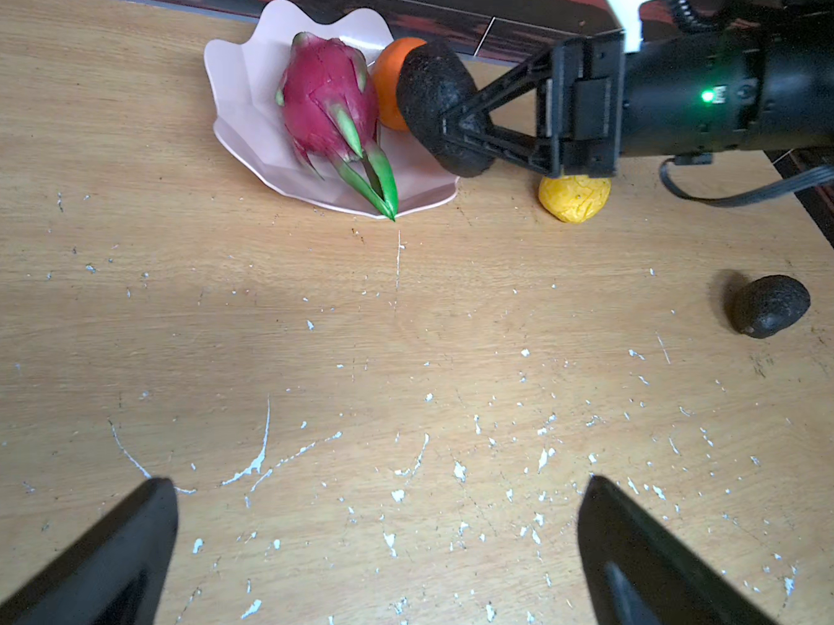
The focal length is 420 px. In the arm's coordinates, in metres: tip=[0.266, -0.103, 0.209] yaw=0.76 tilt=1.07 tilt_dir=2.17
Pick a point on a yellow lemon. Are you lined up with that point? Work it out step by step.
Yellow lemon: pixel (574, 198)
Where the gripper would land if it went straight down: (275, 531)
Offset right in the picture ≈ 0.265 m
Offset up in the picture ≈ 0.268 m
Picture right, in the arm's axes = (cos(yaw), sin(yaw)) = (cos(0.76), sin(0.76)) = (0.725, 0.689)
Picture up, in the arm's axes = (-sin(yaw), cos(yaw)) = (-0.689, 0.725)
Move = offset right × picture right + offset up × picture up = 0.265 × (0.725, 0.689) + 0.268 × (-0.689, 0.725) = (0.007, 0.377) m
Goal = tip + move = (0.266, -0.103) + (0.007, 0.377) = (0.273, 0.274) m
Length of the move = √(0.007² + 0.377²) = 0.377 m
Lined up (within 0.02 m)? 0.377 ≥ 0.02, so no
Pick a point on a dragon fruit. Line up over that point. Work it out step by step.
Dragon fruit: pixel (327, 99)
Where the gripper would land if it went straight down: (275, 531)
Offset right in the picture ≈ 0.002 m
Offset up in the picture ≈ 0.265 m
Picture right, in the arm's axes = (cos(yaw), sin(yaw)) = (cos(0.76), sin(0.76)) = (0.725, 0.689)
Picture up, in the arm's axes = (-sin(yaw), cos(yaw)) = (-0.689, 0.725)
Move = offset right × picture right + offset up × picture up = 0.002 × (0.725, 0.689) + 0.265 × (-0.689, 0.725) = (-0.181, 0.194) m
Goal = tip + move = (0.266, -0.103) + (-0.181, 0.194) = (0.085, 0.091) m
Length of the move = √((-0.181)² + 0.194²) = 0.265 m
Lined up already (within 0.02 m)? 0.265 ≥ 0.02, so no
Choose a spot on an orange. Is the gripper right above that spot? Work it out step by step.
Orange: pixel (384, 71)
Where the gripper would land if it went straight down: (275, 531)
Offset right in the picture ≈ 0.049 m
Offset up in the picture ≈ 0.313 m
Picture right, in the arm's axes = (cos(yaw), sin(yaw)) = (cos(0.76), sin(0.76)) = (0.725, 0.689)
Picture up, in the arm's axes = (-sin(yaw), cos(yaw)) = (-0.689, 0.725)
Move = offset right × picture right + offset up × picture up = 0.049 × (0.725, 0.689) + 0.313 × (-0.689, 0.725) = (-0.180, 0.261) m
Goal = tip + move = (0.266, -0.103) + (-0.180, 0.261) = (0.086, 0.158) m
Length of the move = √((-0.180)² + 0.261²) = 0.317 m
Lined up (within 0.02 m)? 0.317 ≥ 0.02, so no
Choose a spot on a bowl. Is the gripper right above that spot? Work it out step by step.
Bowl: pixel (244, 68)
Where the gripper would land if it went straight down: (275, 531)
Offset right in the picture ≈ -0.067 m
Offset up in the picture ≈ 0.323 m
Picture right, in the arm's axes = (cos(yaw), sin(yaw)) = (cos(0.76), sin(0.76)) = (0.725, 0.689)
Picture up, in the arm's axes = (-sin(yaw), cos(yaw)) = (-0.689, 0.725)
Move = offset right × picture right + offset up × picture up = -0.067 × (0.725, 0.689) + 0.323 × (-0.689, 0.725) = (-0.271, 0.188) m
Goal = tip + move = (0.266, -0.103) + (-0.271, 0.188) = (-0.005, 0.085) m
Length of the move = √((-0.271)² + 0.188²) = 0.330 m
Lined up (within 0.02 m)? 0.330 ≥ 0.02, so no
